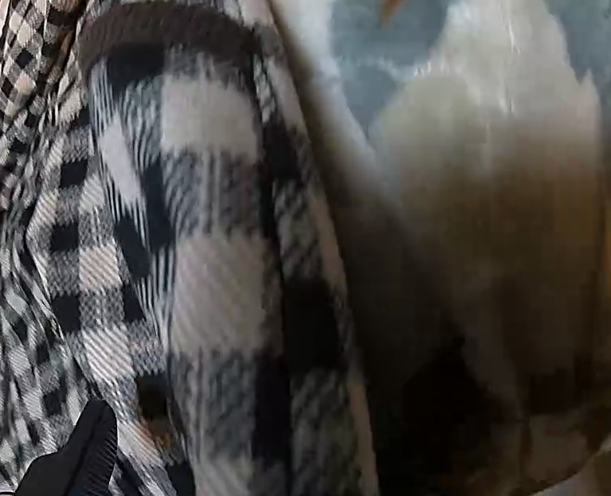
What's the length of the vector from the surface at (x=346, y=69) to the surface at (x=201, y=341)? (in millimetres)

58 millimetres

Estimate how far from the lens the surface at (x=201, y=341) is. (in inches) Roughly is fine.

3 inches

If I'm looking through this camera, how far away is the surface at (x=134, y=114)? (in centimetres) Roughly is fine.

8 centimetres

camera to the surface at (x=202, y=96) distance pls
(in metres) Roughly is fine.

0.08 metres

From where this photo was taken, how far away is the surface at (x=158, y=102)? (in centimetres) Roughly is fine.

8 centimetres

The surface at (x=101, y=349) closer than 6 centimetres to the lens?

No

